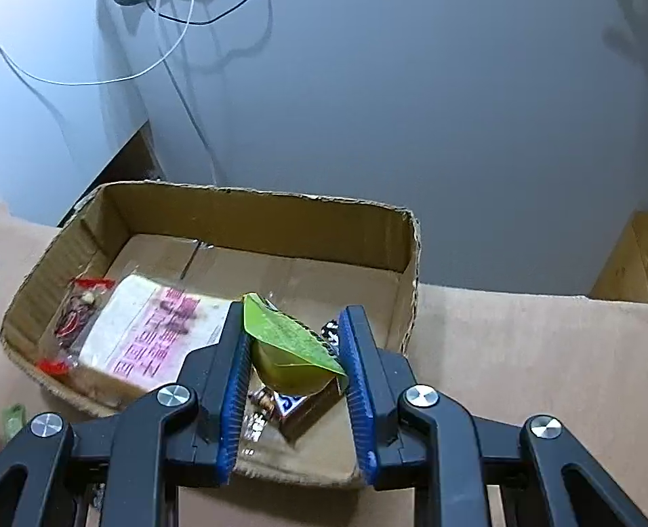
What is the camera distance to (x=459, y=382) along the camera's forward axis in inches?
9.79

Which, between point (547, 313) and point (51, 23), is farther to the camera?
point (51, 23)

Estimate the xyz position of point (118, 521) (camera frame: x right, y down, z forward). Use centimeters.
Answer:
(-2.9, 4.0, 4.9)

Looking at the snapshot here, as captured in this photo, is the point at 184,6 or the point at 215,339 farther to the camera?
the point at 184,6

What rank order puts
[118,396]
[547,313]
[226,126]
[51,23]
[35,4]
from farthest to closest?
[226,126] > [51,23] > [35,4] > [547,313] > [118,396]

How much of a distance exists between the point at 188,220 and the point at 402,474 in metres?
0.285

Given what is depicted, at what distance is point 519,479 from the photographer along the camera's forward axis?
0.228ft

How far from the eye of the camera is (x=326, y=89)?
61.4cm

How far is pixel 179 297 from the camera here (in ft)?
0.859

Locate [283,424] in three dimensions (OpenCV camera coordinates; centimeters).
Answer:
(-2.1, 9.1, 22.2)

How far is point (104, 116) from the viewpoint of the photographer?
640 millimetres

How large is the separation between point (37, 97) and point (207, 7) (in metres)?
0.303

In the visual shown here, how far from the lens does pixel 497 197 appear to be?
2.241 feet

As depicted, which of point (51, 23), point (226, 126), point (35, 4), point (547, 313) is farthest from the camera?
point (226, 126)

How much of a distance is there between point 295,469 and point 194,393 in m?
0.167

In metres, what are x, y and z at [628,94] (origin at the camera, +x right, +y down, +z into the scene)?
(0.464, -0.231, 0.466)

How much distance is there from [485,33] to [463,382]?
46.4cm

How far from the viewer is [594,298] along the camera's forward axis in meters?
0.766

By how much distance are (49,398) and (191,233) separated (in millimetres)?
181

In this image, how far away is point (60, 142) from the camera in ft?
1.823

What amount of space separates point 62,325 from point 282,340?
0.233 metres

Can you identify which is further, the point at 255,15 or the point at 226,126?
the point at 226,126

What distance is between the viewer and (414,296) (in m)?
0.217
